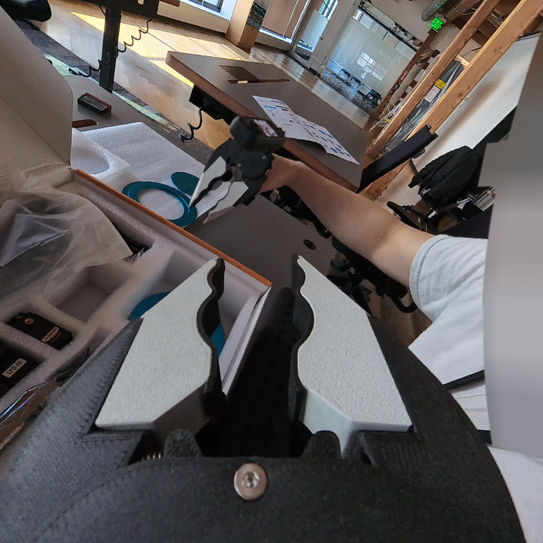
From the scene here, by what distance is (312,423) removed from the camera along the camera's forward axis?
2.77 inches

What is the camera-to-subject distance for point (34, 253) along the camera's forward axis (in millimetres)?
230

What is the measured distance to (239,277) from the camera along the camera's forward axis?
0.374 m

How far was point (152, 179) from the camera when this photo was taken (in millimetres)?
545

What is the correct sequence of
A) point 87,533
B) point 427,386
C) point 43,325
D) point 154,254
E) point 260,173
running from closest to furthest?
point 87,533 → point 427,386 → point 43,325 → point 154,254 → point 260,173

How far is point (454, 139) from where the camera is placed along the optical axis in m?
5.167

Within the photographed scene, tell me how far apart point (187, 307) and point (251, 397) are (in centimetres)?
26.6

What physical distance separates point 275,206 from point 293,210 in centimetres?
39.0

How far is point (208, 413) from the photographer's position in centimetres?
7.2

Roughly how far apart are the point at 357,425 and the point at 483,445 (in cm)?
2.5

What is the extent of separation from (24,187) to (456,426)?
1.129ft

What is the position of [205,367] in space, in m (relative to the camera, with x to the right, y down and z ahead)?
(-0.018, 0.026, 0.075)

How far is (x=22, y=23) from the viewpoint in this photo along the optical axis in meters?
2.239

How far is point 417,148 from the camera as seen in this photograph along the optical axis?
49.07 inches

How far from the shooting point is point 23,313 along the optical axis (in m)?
0.228

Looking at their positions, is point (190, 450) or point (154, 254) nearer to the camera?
point (190, 450)

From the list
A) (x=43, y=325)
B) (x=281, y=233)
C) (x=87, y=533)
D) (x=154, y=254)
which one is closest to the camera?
(x=87, y=533)

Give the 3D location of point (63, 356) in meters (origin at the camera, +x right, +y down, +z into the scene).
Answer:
(-0.168, 0.068, 0.215)

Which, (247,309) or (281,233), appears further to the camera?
(281,233)

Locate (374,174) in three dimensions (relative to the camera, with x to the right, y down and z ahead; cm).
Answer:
(47.0, -44.4, 134.6)

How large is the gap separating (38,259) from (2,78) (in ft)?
0.741

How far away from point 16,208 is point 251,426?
1.015ft

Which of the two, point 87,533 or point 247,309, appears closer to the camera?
point 87,533
